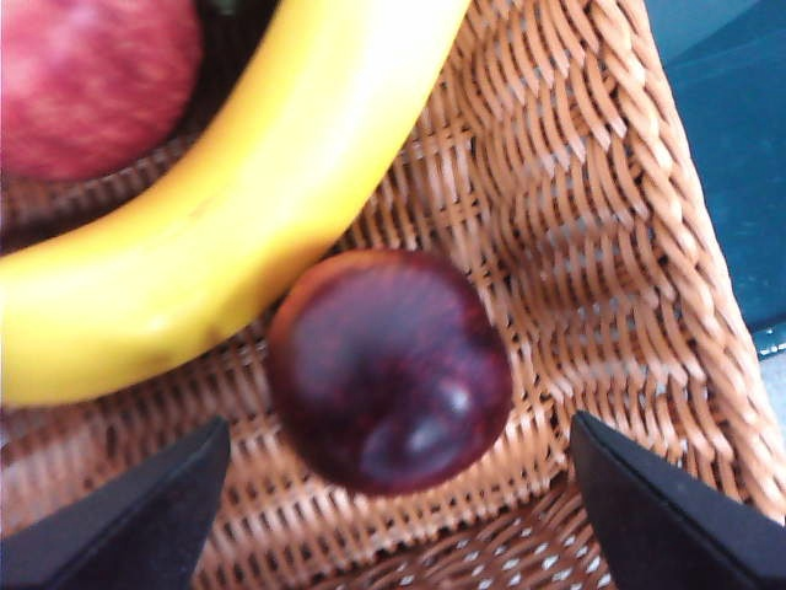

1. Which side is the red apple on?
left
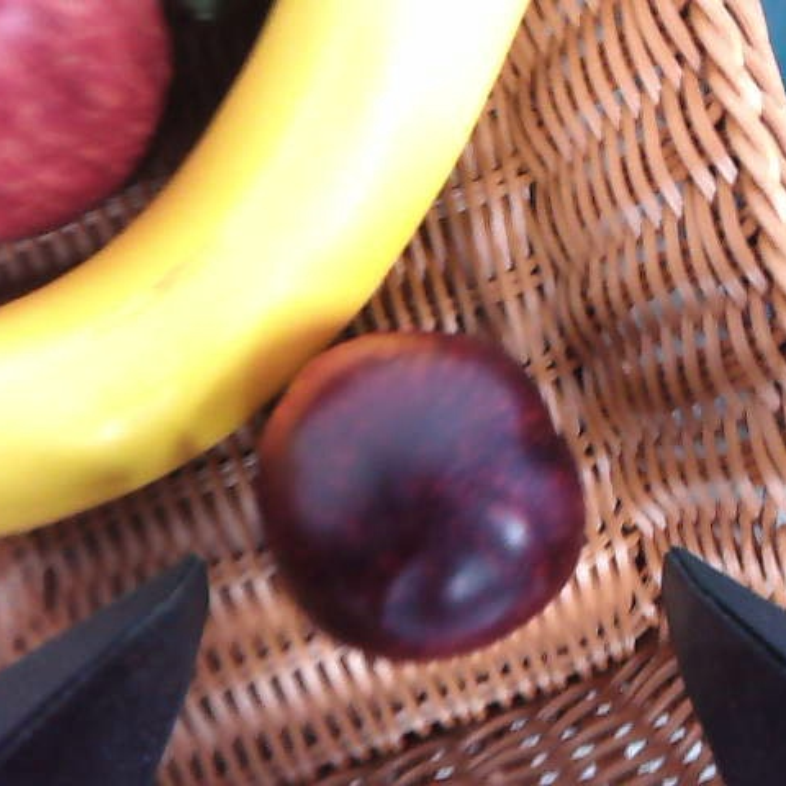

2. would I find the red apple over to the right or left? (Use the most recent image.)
left
